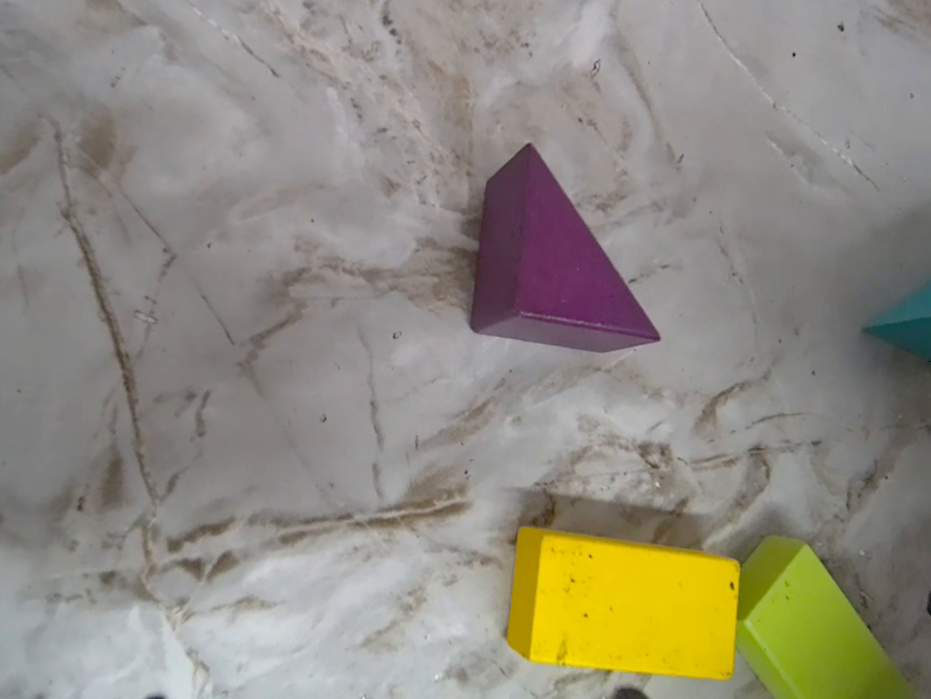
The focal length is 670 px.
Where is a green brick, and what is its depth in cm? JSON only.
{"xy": [811, 650], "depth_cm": 18.6}
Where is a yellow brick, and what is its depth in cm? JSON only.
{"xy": [613, 605], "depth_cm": 17.3}
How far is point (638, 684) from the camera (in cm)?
18.9
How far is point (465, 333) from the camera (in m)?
0.187
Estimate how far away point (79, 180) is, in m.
0.166
